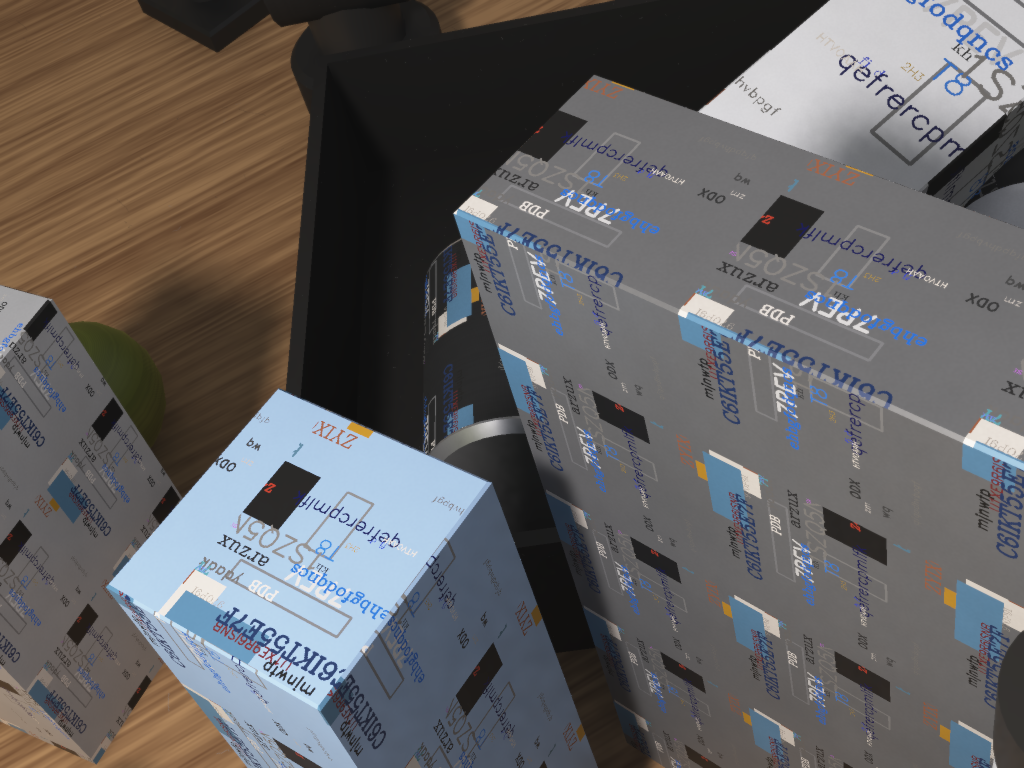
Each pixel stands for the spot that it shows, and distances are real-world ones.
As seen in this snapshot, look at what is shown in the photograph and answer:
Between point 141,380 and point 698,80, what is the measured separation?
305 mm

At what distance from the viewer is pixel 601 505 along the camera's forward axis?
0.402 meters

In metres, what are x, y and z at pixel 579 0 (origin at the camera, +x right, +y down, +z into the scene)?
(0.038, -0.215, 0.832)

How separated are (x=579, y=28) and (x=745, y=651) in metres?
0.385

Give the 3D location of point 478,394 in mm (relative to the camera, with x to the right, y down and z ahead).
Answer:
(-13, 4, 563)

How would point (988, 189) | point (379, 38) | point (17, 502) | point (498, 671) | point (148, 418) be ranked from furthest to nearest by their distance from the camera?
point (379, 38)
point (148, 418)
point (988, 189)
point (17, 502)
point (498, 671)

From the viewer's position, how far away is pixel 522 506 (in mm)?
588

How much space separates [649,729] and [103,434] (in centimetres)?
22.3

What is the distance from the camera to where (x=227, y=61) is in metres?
0.864

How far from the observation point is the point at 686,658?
1.449ft

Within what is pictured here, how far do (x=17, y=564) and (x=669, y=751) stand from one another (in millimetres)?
236

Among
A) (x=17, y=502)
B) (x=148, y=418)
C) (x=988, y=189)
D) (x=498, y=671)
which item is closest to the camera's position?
(x=498, y=671)

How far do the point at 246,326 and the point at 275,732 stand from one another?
0.366 metres

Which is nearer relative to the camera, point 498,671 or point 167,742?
point 498,671

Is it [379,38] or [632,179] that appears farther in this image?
[379,38]

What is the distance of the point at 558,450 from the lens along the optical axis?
394mm

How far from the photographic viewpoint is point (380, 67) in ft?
2.362

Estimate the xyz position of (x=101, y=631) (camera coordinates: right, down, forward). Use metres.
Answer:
(-0.157, 0.094, 0.567)

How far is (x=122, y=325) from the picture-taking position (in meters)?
0.741

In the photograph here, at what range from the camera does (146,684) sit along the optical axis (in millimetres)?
600

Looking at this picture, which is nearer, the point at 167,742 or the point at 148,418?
the point at 167,742

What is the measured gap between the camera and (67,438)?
525 mm

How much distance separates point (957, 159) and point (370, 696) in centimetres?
29.8
